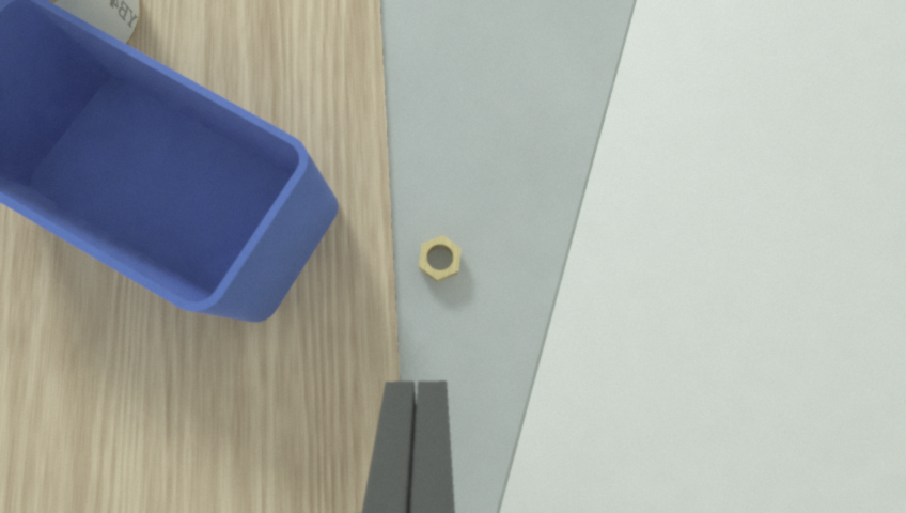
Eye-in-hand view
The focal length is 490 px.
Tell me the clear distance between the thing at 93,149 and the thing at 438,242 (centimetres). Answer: 4.6 cm.
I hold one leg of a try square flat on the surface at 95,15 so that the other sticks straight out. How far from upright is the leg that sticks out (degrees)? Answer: 90°.
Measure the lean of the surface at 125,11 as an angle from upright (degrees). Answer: 0°.
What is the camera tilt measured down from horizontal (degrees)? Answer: 79°.
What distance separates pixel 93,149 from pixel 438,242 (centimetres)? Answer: 17.8 cm.
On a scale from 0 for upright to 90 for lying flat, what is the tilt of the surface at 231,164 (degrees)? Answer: 90°.
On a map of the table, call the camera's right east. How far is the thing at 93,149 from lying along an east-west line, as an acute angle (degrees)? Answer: 29°.
